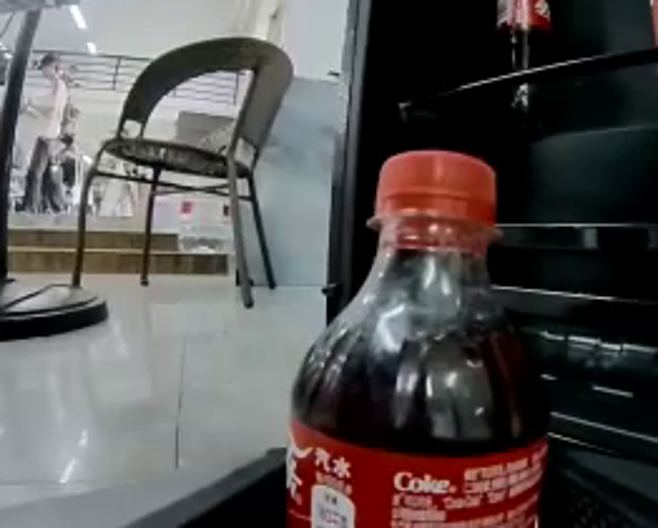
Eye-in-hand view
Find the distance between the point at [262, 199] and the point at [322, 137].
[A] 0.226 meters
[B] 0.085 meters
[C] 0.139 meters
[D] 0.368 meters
D
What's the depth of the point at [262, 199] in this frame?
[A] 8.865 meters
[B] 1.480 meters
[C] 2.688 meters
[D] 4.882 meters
B
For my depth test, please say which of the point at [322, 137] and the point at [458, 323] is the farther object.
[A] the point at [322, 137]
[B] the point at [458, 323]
A
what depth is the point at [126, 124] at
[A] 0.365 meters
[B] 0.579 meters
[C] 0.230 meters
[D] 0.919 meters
D
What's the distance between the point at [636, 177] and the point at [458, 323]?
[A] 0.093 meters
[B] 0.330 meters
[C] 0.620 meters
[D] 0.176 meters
B
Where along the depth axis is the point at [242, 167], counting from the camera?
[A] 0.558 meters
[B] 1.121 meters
B
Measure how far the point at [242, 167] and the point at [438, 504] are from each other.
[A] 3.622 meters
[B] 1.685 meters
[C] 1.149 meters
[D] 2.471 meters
C
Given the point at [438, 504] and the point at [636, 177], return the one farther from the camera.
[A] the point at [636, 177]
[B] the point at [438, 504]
A
